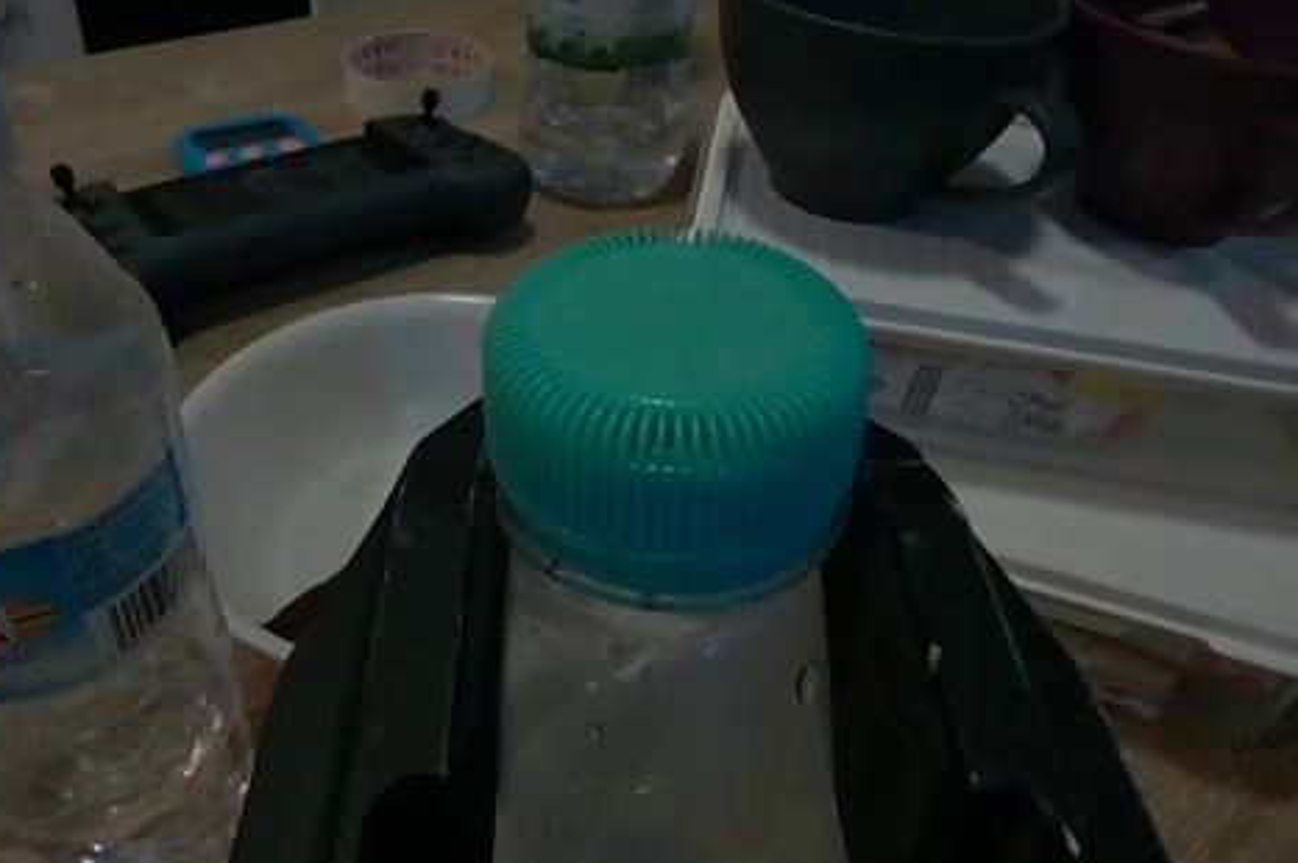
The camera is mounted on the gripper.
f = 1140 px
Q1. In relation to the teal cap @ (675, 374), is the white bowl @ (302, 424) right or left in the image?
A1. left

Q2. Does the teal cap @ (675, 374) exceed the width that fits between gripper fingers opened to 4.3 centimeters? (Y/N)
A2. N

Q3. Benchmarked against the white bowl @ (302, 424), is the teal cap @ (675, 374) farther or closer from the viewer's standpoint?
A3. closer

